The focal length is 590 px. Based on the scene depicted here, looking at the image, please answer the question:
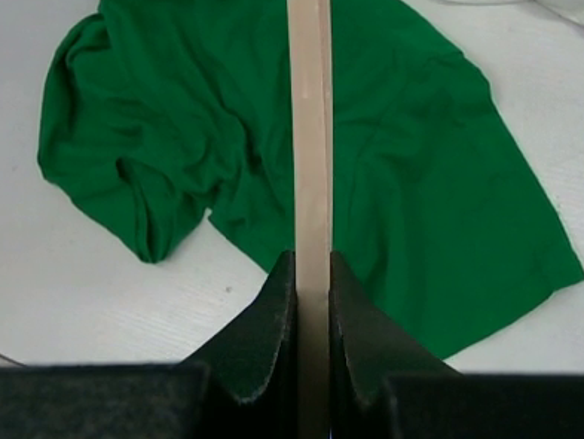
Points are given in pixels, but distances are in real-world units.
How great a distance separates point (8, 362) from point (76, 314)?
0.07m

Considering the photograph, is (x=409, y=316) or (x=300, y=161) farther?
(x=409, y=316)

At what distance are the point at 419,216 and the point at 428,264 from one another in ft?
0.11

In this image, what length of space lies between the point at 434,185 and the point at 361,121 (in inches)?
2.65

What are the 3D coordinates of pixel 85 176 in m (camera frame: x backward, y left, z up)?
(-0.482, 0.168, 0.036)

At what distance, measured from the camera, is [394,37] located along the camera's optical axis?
40.7 cm

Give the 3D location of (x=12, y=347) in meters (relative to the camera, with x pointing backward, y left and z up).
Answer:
(-0.498, 0.229, -0.104)

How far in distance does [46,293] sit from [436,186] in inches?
12.85

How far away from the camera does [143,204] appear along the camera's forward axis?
17.98 inches

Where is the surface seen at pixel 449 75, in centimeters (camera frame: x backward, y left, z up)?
(-39.4, -10.9, 10.0)

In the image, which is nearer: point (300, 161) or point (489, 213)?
point (300, 161)

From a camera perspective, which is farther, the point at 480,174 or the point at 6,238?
the point at 6,238

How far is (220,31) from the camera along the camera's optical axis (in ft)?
1.39

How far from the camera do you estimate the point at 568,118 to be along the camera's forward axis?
38.5 centimetres

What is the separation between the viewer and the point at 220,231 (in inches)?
17.31

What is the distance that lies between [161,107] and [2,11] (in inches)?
9.22

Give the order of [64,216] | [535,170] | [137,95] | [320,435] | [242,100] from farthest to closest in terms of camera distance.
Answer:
1. [64,216]
2. [137,95]
3. [242,100]
4. [535,170]
5. [320,435]

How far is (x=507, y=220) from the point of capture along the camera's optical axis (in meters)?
0.39

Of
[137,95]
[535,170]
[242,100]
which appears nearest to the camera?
[535,170]

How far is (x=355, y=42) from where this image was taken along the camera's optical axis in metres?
0.41

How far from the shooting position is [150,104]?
45.0cm

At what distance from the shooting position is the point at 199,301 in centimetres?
45.2

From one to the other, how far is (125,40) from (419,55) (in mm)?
227
